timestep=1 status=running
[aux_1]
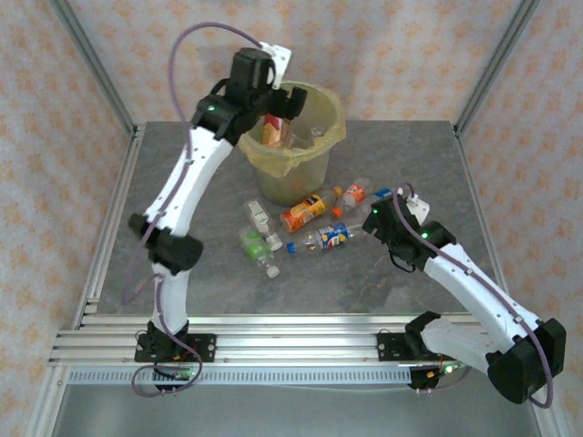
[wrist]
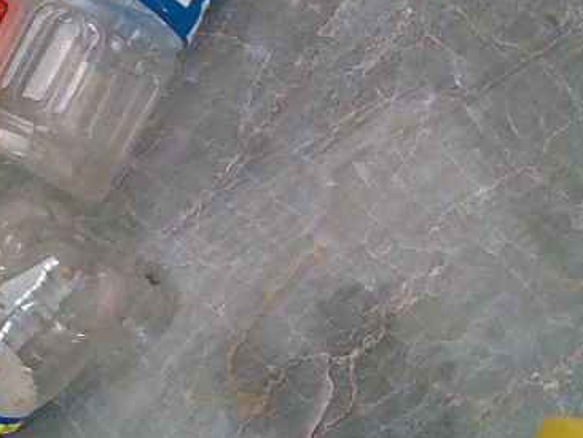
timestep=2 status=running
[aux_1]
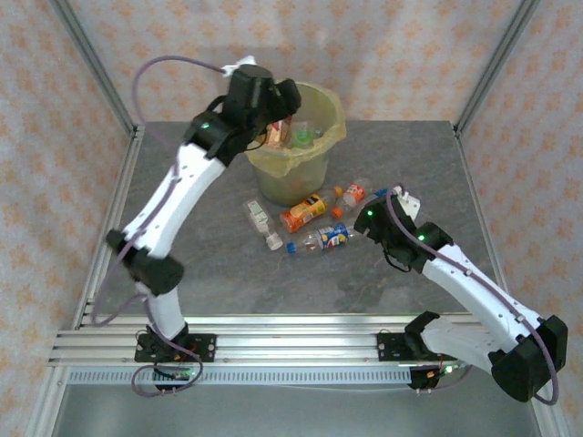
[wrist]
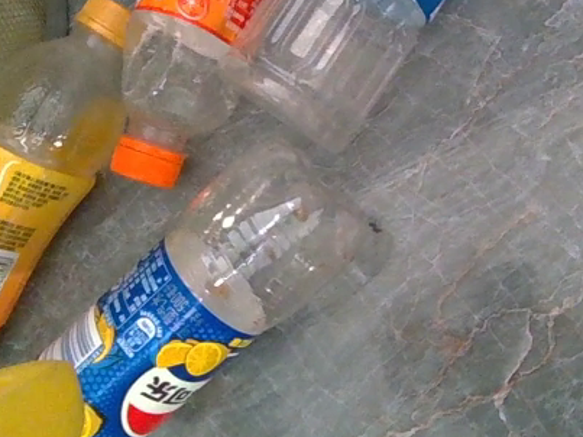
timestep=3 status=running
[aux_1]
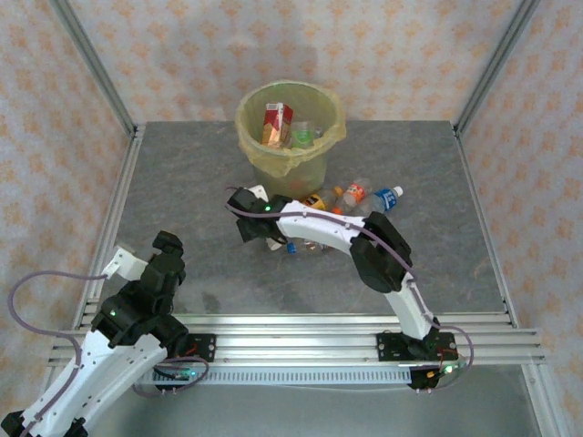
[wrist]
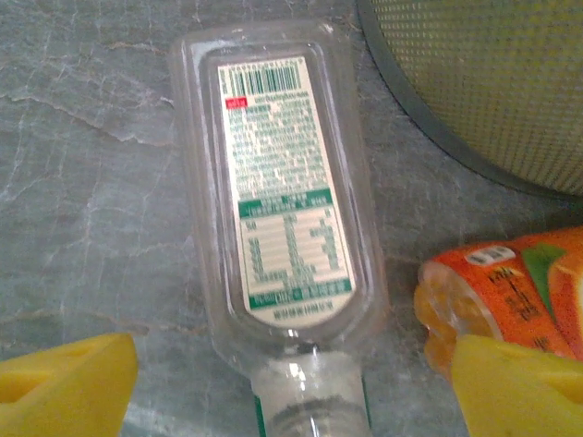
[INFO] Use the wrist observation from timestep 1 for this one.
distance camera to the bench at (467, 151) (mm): 246
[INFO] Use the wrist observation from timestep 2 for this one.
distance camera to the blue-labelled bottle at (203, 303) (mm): 218
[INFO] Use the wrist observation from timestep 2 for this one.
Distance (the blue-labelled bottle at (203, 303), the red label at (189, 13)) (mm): 121
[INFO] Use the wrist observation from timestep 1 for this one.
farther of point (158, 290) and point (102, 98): point (158, 290)
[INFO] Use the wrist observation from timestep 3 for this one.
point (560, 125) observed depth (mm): 103
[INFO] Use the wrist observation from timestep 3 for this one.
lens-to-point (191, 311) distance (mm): 156
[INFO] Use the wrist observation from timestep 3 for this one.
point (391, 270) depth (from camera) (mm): 163
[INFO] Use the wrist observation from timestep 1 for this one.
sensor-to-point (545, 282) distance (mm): 236
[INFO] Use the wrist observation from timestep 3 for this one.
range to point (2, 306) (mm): 150
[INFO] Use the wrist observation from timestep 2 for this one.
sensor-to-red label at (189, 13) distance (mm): 241
